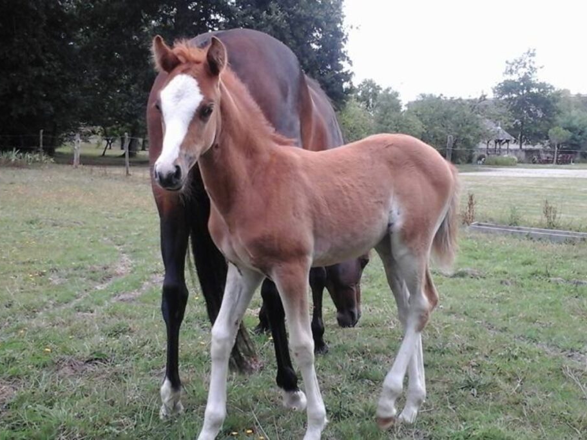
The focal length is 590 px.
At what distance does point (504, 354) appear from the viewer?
3.98 meters

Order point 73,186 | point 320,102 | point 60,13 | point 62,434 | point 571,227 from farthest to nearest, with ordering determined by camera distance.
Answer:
point 60,13, point 73,186, point 571,227, point 320,102, point 62,434

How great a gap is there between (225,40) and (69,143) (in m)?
29.3

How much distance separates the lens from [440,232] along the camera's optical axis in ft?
11.3

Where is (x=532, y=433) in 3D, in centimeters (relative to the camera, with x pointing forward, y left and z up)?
(288, -116, -103)

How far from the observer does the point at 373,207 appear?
292 cm

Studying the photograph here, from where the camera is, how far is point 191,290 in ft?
18.6

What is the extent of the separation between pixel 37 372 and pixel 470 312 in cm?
338

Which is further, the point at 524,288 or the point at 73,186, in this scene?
the point at 73,186

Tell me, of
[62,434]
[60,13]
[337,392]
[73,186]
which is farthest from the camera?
[60,13]

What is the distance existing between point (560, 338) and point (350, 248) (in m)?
2.30

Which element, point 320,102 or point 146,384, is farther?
point 320,102

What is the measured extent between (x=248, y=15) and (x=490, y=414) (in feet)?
55.0

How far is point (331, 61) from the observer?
67.1 ft

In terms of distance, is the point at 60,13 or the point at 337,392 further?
the point at 60,13

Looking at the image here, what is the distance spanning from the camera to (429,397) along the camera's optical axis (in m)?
3.32

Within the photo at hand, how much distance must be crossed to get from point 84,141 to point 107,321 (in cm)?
3381

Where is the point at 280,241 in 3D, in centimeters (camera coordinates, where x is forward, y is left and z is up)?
(253, 5, -9)

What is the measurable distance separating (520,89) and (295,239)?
196ft

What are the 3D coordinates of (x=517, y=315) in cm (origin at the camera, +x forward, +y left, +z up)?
(494, -186, -79)

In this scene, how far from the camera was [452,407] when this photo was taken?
3191 mm

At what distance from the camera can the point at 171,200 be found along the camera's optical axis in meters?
3.16

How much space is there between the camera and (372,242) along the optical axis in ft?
9.82
